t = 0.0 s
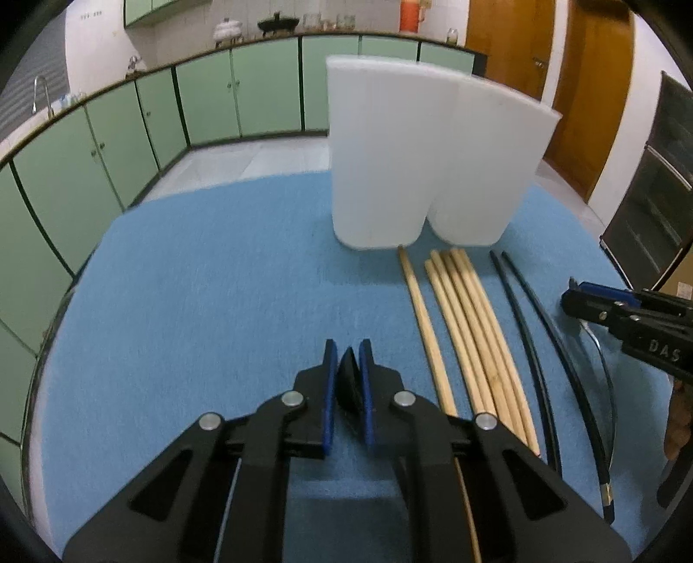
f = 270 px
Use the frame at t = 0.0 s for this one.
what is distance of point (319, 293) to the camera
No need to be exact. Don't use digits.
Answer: sixteen centimetres
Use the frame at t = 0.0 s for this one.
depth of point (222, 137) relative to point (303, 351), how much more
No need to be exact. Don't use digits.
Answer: one hundred forty-nine centimetres
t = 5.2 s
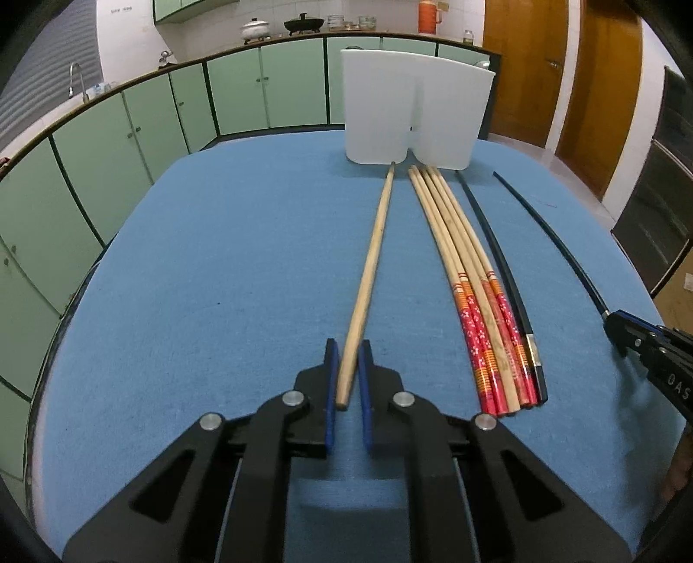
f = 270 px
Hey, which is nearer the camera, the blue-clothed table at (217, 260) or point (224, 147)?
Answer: the blue-clothed table at (217, 260)
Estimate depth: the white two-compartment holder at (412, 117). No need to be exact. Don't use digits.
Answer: twenty-two centimetres
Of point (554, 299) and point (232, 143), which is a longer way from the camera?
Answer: point (232, 143)
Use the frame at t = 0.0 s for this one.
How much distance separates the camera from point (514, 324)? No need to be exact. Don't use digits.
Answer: fifteen centimetres
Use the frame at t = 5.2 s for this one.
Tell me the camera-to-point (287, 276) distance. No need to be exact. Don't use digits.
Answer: sixteen centimetres
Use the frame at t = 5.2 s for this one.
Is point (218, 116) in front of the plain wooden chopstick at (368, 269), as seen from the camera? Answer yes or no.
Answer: no
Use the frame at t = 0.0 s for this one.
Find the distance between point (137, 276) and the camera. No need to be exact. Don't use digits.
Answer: seventeen centimetres
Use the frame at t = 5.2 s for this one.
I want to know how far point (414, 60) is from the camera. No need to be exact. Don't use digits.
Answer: sixteen centimetres
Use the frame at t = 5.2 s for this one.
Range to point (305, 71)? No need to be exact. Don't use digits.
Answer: one hundred thirty-nine centimetres
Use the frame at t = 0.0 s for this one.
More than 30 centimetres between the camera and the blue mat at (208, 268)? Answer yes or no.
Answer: no
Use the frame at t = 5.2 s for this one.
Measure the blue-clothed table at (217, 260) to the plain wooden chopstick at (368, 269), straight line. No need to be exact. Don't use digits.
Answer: eleven centimetres
